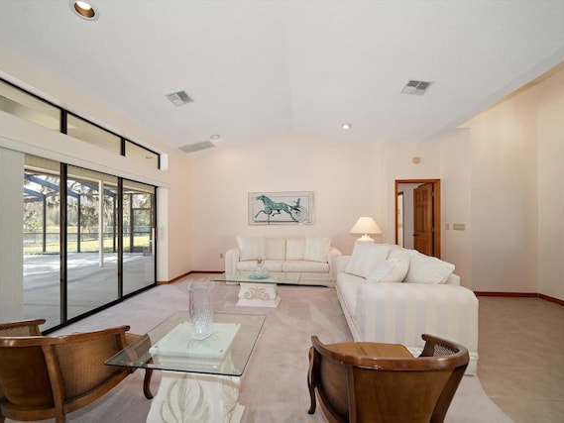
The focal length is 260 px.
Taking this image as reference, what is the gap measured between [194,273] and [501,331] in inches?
206

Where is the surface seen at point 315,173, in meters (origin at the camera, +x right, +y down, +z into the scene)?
(0.73, -0.82, 5.75)

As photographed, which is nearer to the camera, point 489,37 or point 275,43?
point 489,37

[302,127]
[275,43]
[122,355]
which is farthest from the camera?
[302,127]

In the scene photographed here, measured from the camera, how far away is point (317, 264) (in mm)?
4701

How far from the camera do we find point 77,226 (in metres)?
3.26

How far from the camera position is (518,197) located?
4.21 meters

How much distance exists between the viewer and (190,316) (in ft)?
5.39

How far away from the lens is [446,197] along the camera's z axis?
484cm

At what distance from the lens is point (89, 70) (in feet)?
8.91

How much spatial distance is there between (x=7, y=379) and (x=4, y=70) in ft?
8.41

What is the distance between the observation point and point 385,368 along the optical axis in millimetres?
960

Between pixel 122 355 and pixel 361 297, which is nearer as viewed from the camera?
pixel 122 355

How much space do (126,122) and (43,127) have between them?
1.29m

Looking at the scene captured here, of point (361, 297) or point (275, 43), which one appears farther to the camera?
point (275, 43)

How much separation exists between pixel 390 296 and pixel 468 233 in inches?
124

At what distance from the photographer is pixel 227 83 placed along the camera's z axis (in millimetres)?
3418

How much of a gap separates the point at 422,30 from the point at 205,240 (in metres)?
5.22

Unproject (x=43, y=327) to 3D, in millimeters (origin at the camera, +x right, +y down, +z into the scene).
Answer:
(-2545, 1235, 2793)

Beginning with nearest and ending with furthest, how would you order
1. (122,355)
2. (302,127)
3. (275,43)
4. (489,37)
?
(122,355) < (489,37) < (275,43) < (302,127)

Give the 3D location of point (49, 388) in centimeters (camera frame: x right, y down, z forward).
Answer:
(-112, 85, 126)

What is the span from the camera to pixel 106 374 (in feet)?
4.68

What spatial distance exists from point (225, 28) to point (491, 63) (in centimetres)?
260
